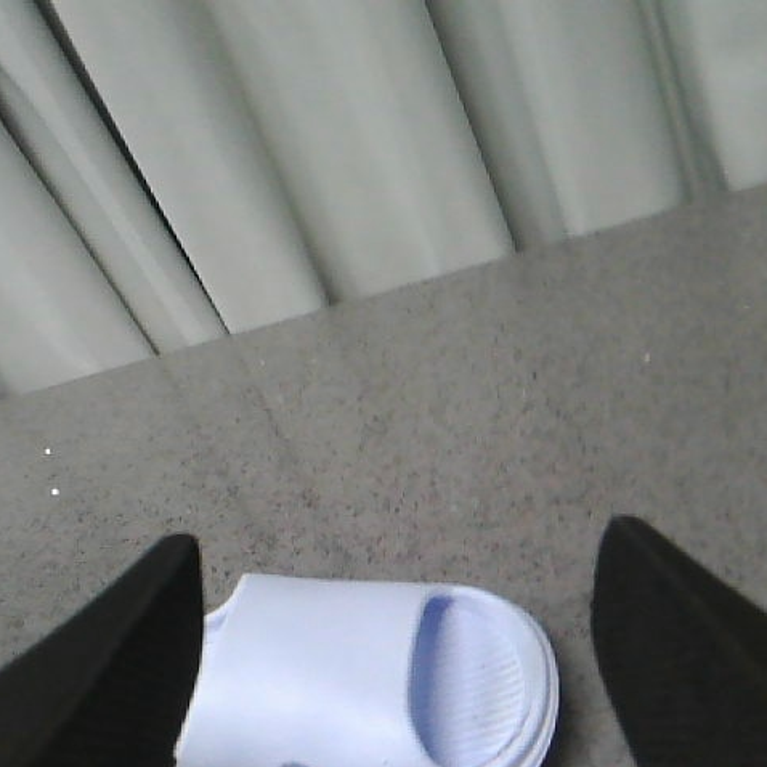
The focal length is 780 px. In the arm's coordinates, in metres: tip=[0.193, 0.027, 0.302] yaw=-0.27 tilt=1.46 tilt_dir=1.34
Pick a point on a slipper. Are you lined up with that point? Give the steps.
Slipper: pixel (328, 674)
Spot straight below the gripper: below the image
Offset right in the image ≈ -0.076 m
Offset up in the image ≈ 0.113 m
Image right, in the arm's axes = (cos(yaw), sin(yaw)) = (cos(-0.27), sin(-0.27)) = (0.964, -0.267)
Image up, in the arm's axes = (-sin(yaw), cos(yaw)) = (0.267, 0.964)
Move = offset right × image right + offset up × image up = -0.076 × (0.964, -0.267) + 0.113 × (0.267, 0.964) = (-0.043, 0.129) m
Target = tip + move = (0.193, 0.027) + (-0.043, 0.129) = (0.150, 0.156) m
Distance to move = √((-0.043)² + 0.129²) = 0.136 m
Lined up (within 0.02 m)? 0.136 ≥ 0.02, so no
